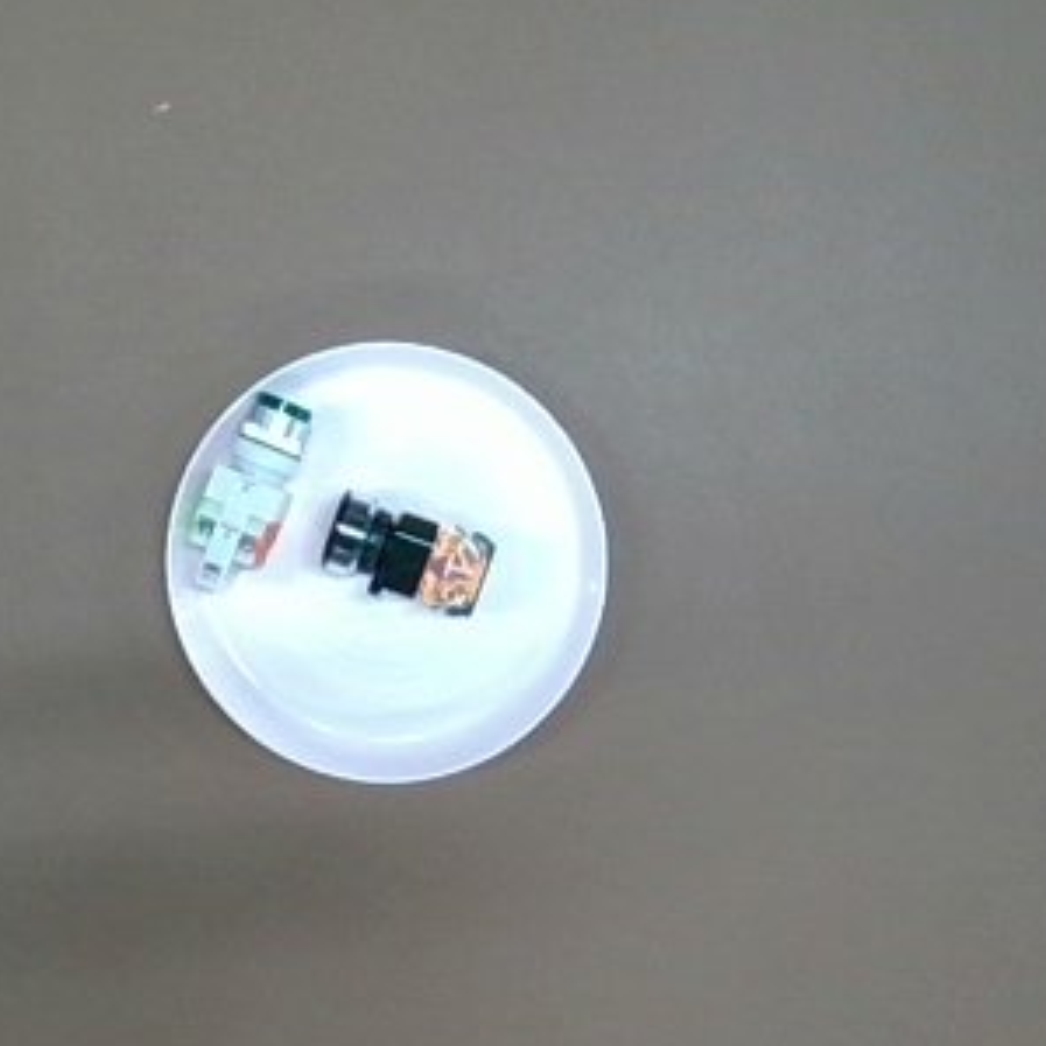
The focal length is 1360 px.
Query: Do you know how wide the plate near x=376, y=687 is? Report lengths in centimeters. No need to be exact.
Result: 18cm
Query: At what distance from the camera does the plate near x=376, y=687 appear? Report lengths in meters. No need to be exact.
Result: 0.59m
